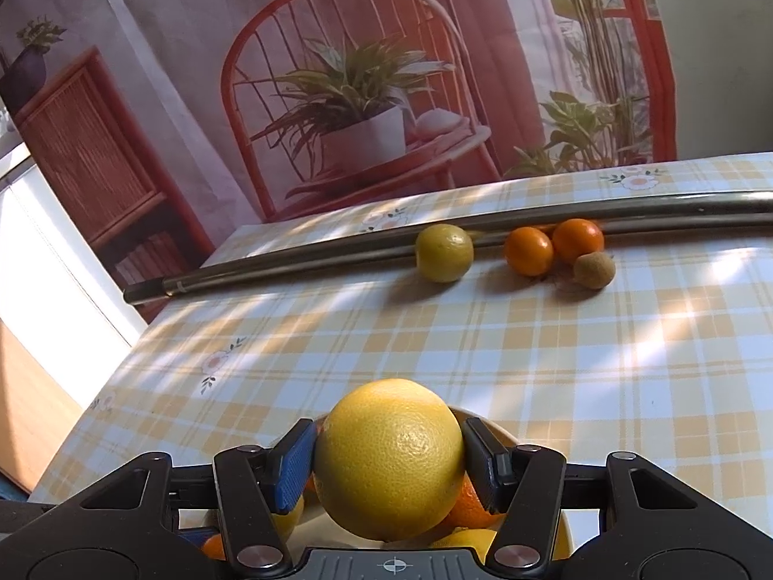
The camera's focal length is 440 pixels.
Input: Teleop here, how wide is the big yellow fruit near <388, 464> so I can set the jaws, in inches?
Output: 1.7 in
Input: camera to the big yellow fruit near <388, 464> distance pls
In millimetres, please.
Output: 115 mm
